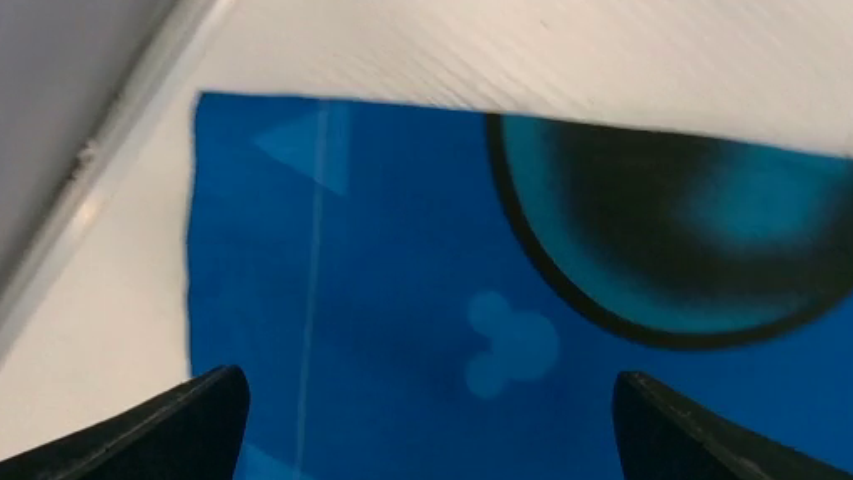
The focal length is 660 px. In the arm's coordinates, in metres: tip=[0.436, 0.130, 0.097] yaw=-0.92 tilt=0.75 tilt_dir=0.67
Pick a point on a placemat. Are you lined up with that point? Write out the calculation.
Placemat: pixel (393, 449)
Where the gripper would land if lowered vertically: (439, 330)
Offset right in the image ≈ -0.016 m
Offset up in the image ≈ -0.043 m
Image right, in the arm's axes = (cos(yaw), sin(yaw)) = (cos(-0.92), sin(-0.92)) = (0.606, -0.796)
Image up, in the arm's axes = (-sin(yaw), cos(yaw)) = (0.796, 0.606)
Move = offset right * image right + offset up * image up = -0.016 * (0.606, -0.796) + (-0.043) * (0.796, 0.606) = (-0.044, -0.013) m
Goal = tip + move = (0.436, 0.130) + (-0.044, -0.013) = (0.392, 0.117) m
Length of the move = sqrt((-0.044)^2 + (-0.013)^2) = 0.046 m
Lined up (within 0.02 m)? 0.046 >= 0.02, so no
